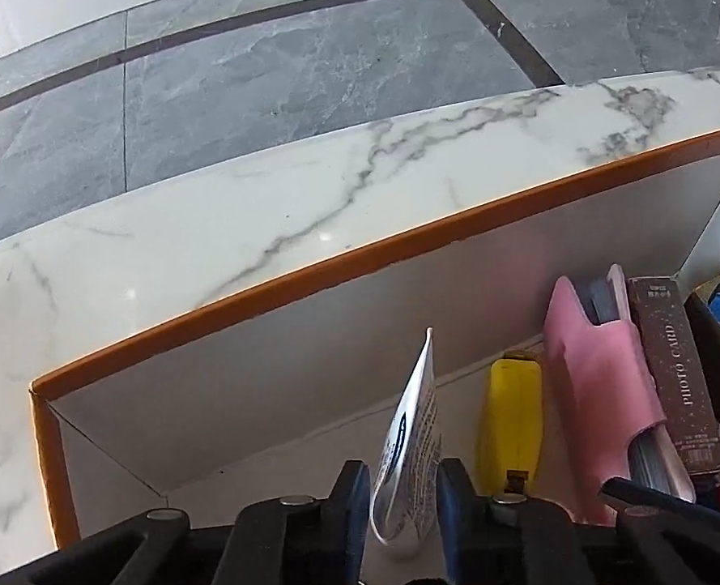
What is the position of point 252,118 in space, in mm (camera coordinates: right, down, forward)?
(-207, -331, 1123)

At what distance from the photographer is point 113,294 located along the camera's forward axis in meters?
0.295

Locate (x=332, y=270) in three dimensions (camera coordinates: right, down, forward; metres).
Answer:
(-0.008, -0.006, 0.177)

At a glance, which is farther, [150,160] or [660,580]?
[150,160]

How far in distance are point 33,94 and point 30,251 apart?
1154mm

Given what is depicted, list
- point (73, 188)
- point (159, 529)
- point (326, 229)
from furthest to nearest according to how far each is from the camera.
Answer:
point (73, 188)
point (326, 229)
point (159, 529)

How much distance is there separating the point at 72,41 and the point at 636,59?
1368 millimetres

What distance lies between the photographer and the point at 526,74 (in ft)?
3.893

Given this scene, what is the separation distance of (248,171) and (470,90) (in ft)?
3.067

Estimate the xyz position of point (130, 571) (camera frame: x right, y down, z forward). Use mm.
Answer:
(-32, 38, 74)

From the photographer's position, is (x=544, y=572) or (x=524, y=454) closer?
(x=544, y=572)

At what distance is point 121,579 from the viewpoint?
2.80 inches

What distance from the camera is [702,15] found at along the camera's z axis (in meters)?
1.397

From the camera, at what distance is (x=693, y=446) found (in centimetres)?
18.0

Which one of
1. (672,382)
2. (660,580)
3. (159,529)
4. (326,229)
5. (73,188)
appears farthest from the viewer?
(73,188)

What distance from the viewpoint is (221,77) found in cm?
120.0

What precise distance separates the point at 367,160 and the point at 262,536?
0.274m

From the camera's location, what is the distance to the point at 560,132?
0.351 metres

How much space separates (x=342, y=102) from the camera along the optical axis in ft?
3.746

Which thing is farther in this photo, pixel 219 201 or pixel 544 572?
pixel 219 201

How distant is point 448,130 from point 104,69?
1.173 m

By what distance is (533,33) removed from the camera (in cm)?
129.0

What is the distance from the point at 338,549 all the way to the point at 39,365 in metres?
0.240
